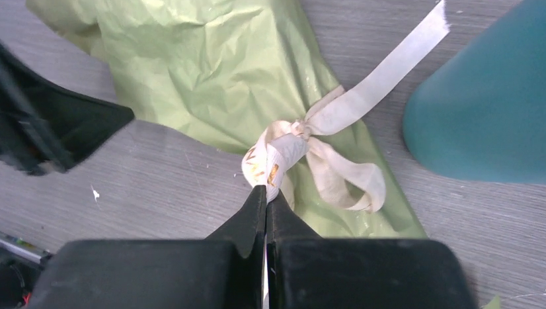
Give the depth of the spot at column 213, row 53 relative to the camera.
Approximately 232 mm.
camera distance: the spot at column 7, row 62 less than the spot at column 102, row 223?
Yes.
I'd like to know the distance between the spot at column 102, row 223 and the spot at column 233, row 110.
The distance is about 255 mm.
